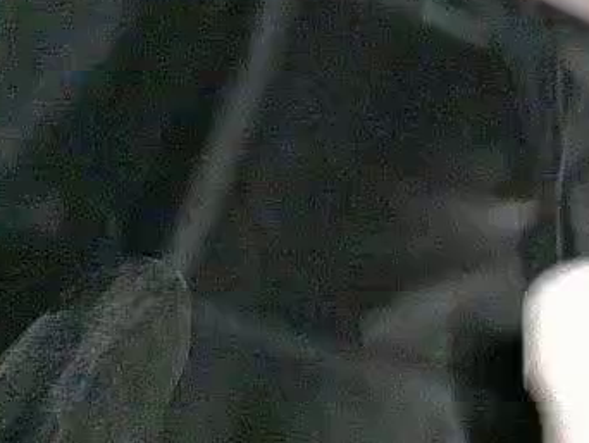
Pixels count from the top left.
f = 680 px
**Question:** What is the depth value of point <52, 404>? Roughly is fine.
**Answer:** Relative to the camera, point <52, 404> sits at a depth of 65 millimetres.

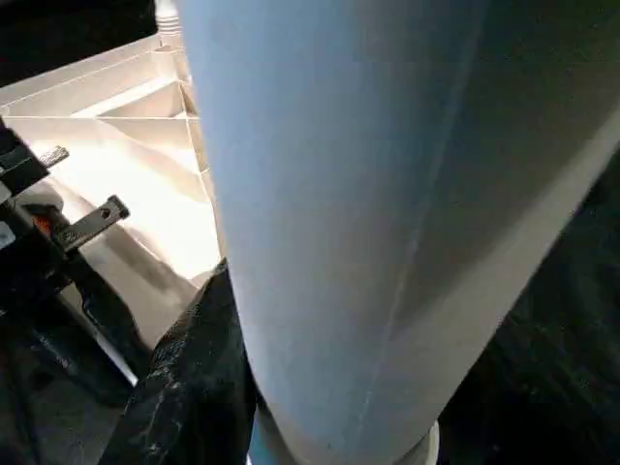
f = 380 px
**Question:** What is the depth value of the leg at pixel <388, 213>? Roughly is fine.
**Answer:** Relative to the camera, the leg at pixel <388, 213> sits at a depth of 44 millimetres.

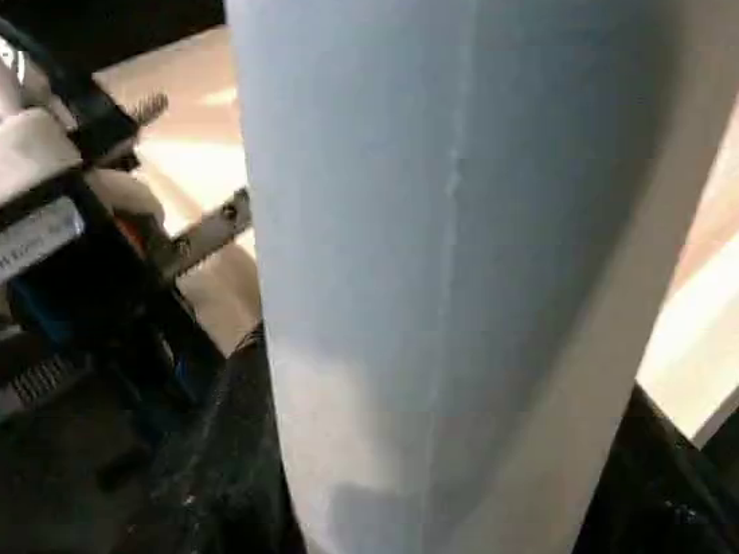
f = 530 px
**Question:** What is the depth value of point <630, 31>? Roughly is fine.
**Answer:** Relative to the camera, point <630, 31> sits at a depth of 40 millimetres.

